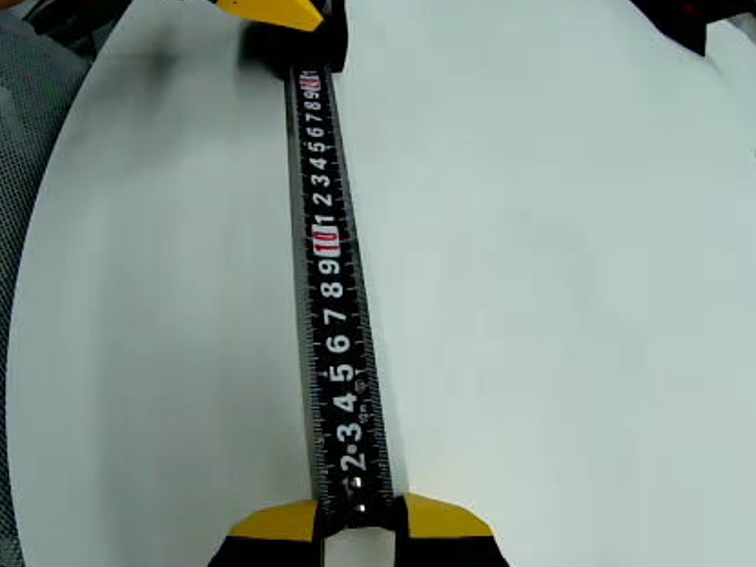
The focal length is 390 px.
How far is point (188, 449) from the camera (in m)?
0.130
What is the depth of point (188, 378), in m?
0.139
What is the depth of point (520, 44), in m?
0.198
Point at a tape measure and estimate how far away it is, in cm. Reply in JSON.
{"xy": [350, 458], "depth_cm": 11.0}
